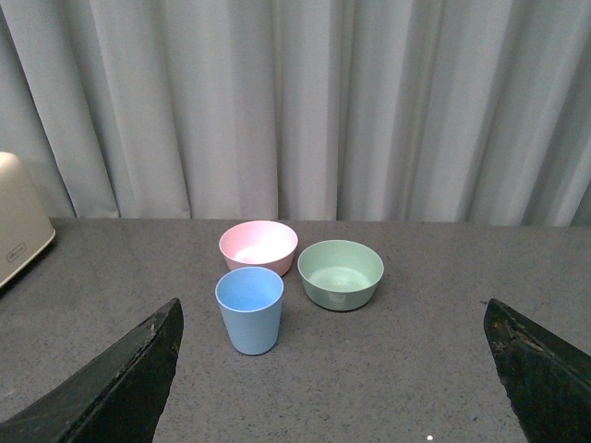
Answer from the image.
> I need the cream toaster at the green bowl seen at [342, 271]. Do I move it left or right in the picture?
Right
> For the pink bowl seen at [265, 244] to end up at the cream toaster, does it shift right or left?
Left
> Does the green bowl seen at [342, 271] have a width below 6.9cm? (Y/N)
N
